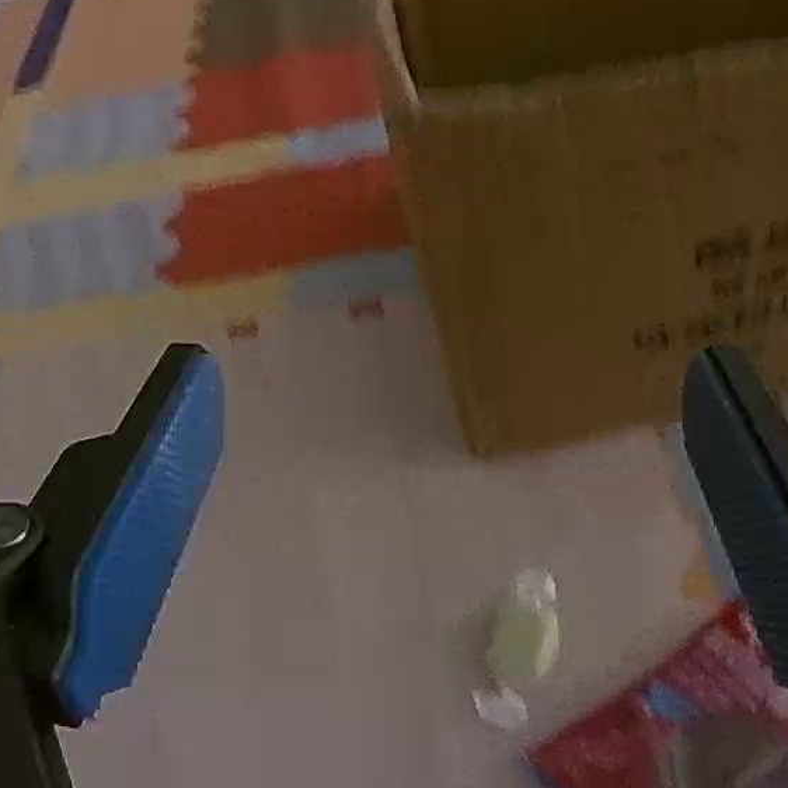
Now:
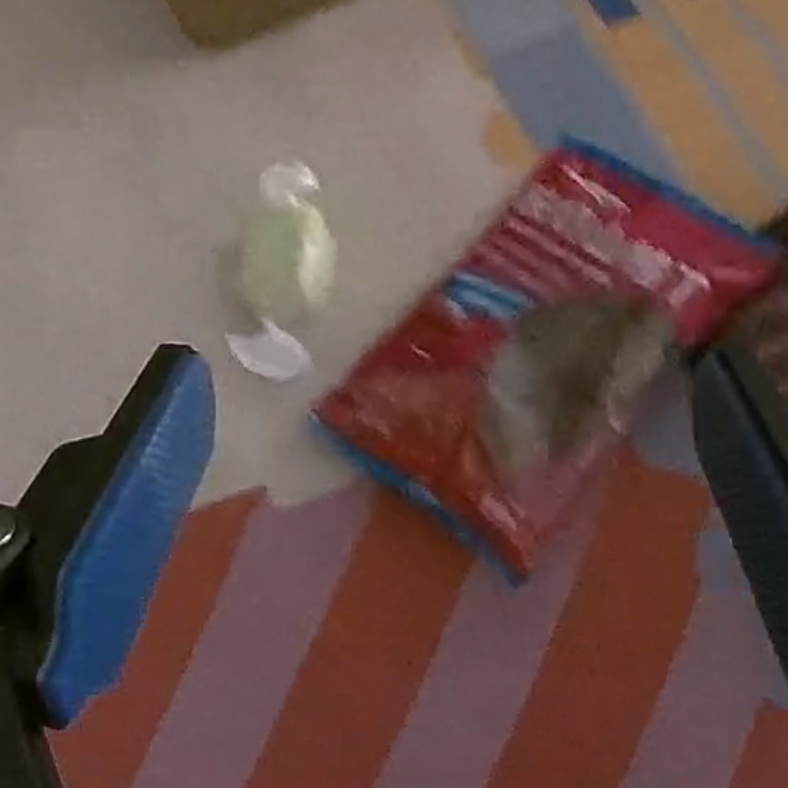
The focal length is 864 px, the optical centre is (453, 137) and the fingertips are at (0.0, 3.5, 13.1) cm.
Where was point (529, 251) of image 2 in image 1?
[704, 675]
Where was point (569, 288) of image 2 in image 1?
[728, 706]
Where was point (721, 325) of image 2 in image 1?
out of view
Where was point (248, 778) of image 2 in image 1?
out of view
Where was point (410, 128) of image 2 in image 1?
[631, 557]
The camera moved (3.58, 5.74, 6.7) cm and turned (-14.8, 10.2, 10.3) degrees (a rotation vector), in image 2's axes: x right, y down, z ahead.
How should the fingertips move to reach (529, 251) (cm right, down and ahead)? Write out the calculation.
Match in image 1: (704, 675)
Lens distortion: too large to triangulate
Estimated depth: about 16.6 cm
Right of the camera = (x - centre x) * depth / focal length = (529 - 453) * 16.6 / 864 = 1.5 cm
Down from the camera = (y - centre y) * depth / focal length = (251 - 137) * 16.6 / 864 = 2.2 cm
From the fingertips = (right, down, depth) - fingertips = (1.5, 2.2, 16.6) - (0.0, 3.5, 13.1) = (1.5, -1.3, 3.5) cm
Between the fingers? no
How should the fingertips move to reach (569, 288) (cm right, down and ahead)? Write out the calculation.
Match in image 1: (728, 706)
Lens distortion: too large to triangulate
Estimated depth: about 15.9 cm
Right of the camera = (x - centre x) * depth / focal length = (569 - 453) * 15.9 / 864 = 2.1 cm
Down from the camera = (y - centre y) * depth / focal length = (288 - 137) * 15.9 / 864 = 2.8 cm
From the fingertips = (right, down, depth) - fingertips = (2.1, 2.8, 15.9) - (0.0, 3.5, 13.1) = (2.1, -0.7, 2.8) cm
Between the fingers? no
